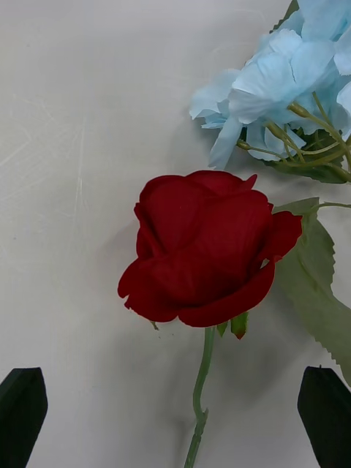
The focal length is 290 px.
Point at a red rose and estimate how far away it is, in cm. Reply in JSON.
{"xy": [202, 247], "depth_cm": 11.9}
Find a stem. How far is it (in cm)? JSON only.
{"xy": [201, 418], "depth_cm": 18.6}
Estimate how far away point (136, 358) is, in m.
0.176
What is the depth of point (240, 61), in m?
0.186
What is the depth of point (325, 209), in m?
0.202
